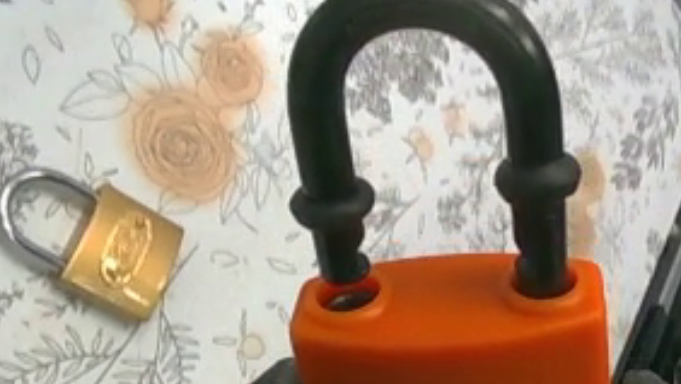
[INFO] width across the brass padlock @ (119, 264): 1.4 in
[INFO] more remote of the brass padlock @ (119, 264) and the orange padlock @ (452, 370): The brass padlock
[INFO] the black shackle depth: 4.0 in
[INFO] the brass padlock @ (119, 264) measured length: 2.3 in
